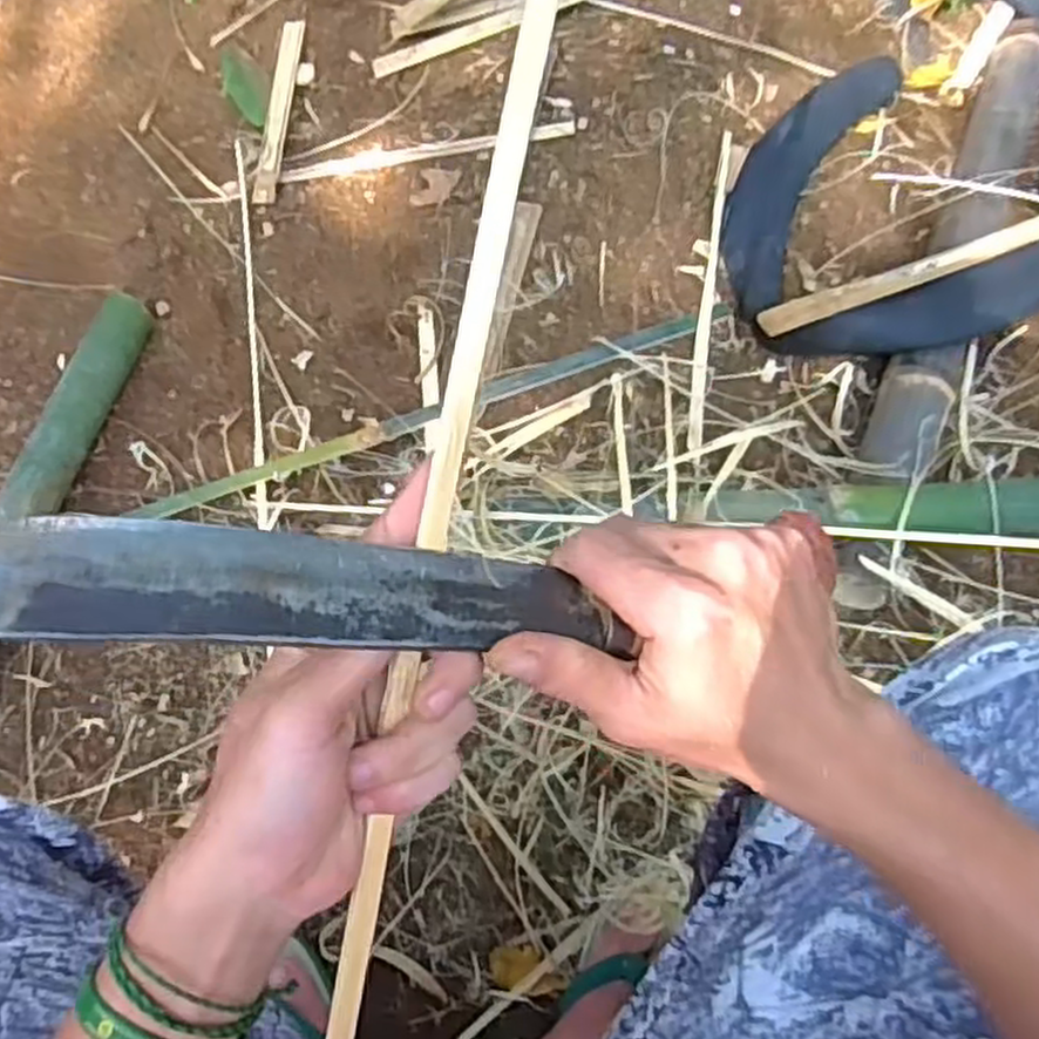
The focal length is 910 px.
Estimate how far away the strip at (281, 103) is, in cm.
103.5
